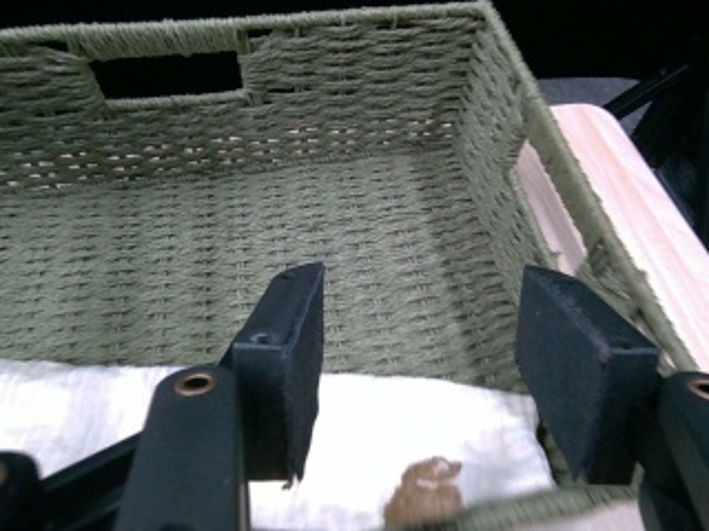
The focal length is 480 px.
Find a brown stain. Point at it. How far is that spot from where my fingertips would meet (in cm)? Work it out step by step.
Where the fingertips would meet: at (411, 293), depth: about 11.2 cm
Brown stain: at (424, 503), depth: about 20.7 cm
Forward = object depth - fingertip depth = 20.7 - 11.2 = 9.5 cm
Right of the fingertips: about 1.3 cm
Down from the fingertips: about 9.6 cm
Distance = sqrt(forward^2 + right^2 + down^2) = sqrt(9.5^2 + 1.3^2 + 9.6^2) = 13.6 cm
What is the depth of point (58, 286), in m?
0.296
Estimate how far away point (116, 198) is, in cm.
33.5
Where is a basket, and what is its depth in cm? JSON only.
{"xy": [111, 215], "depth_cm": 32.7}
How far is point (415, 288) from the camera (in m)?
0.310
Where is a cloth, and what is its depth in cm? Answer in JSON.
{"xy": [424, 450], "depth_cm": 23.2}
